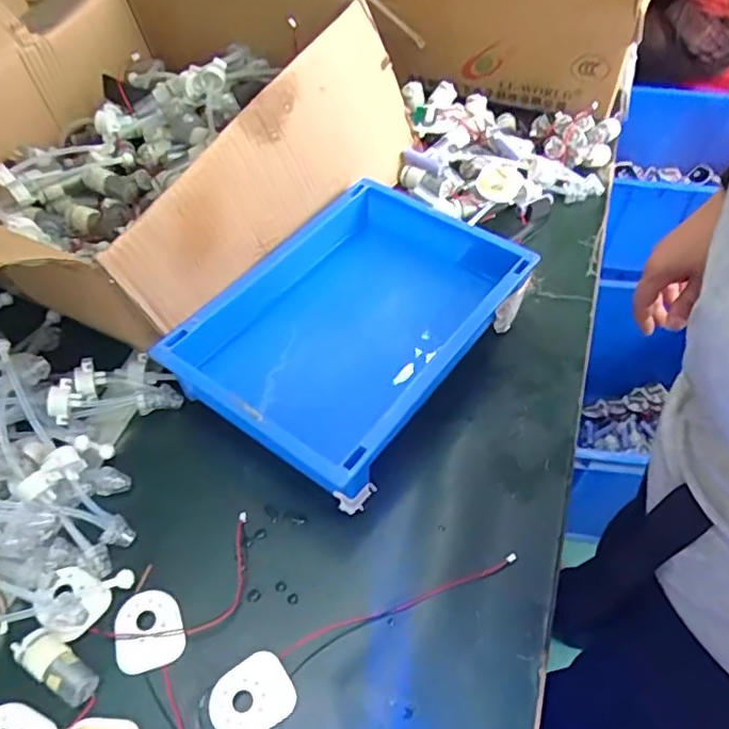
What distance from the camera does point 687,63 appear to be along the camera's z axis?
1.557 metres

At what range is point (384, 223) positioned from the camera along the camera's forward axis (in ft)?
2.212

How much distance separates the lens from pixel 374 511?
0.525 meters

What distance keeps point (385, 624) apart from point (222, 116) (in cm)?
59.6

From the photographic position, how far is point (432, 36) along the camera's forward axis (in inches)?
33.72

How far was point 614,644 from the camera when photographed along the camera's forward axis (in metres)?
0.519

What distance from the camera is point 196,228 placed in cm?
54.9

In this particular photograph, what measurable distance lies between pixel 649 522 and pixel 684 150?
1598mm

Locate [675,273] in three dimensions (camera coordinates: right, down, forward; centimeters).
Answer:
(25.6, -7.5, 50.7)

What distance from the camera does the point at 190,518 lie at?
526mm

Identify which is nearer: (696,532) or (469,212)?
(696,532)

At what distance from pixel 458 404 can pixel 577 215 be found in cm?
33.7

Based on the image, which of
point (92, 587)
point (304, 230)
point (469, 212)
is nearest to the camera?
point (92, 587)

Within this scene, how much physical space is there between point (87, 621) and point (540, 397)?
0.443 m

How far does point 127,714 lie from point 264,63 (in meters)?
0.727

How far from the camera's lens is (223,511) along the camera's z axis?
53.2 centimetres

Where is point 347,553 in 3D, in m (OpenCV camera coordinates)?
(-0.014, 0.159, 0.502)

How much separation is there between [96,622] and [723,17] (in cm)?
182.7

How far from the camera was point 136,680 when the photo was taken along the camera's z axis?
43.7 cm

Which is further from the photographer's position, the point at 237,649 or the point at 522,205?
the point at 522,205

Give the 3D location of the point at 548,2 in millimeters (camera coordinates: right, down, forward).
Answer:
(232, -455, 794)

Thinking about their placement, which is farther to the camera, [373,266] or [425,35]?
[425,35]

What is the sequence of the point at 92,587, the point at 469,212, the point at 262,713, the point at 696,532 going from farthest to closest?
1. the point at 469,212
2. the point at 92,587
3. the point at 262,713
4. the point at 696,532
